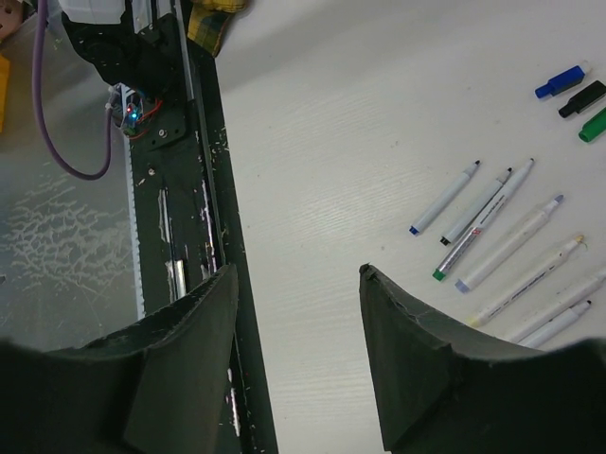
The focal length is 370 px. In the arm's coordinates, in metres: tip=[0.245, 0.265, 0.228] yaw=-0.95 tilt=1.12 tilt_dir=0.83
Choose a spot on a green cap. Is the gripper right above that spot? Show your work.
Green cap: at (594, 127)
Where the gripper would land: (391, 285)
Error right in the picture ≈ 0.168 m
Error up in the picture ≈ 0.122 m
Picture right, in the arm's axes = (cos(yaw), sin(yaw)) = (cos(-0.95), sin(-0.95)) = (0.582, -0.813)
Picture up, in the arm's axes = (-sin(yaw), cos(yaw)) = (0.813, 0.582)
Move = error right × picture right + error up × picture up = 0.168 × (0.582, -0.813) + 0.122 × (0.813, 0.582) = (0.197, -0.066) m
New position = tip + move = (0.245, 0.265) + (0.197, -0.066) = (0.442, 0.199) m
Length of the move = √(0.197² + (-0.066)²) = 0.208 m
Lined up (within 0.02 m)? 0.208 ≥ 0.02, so no
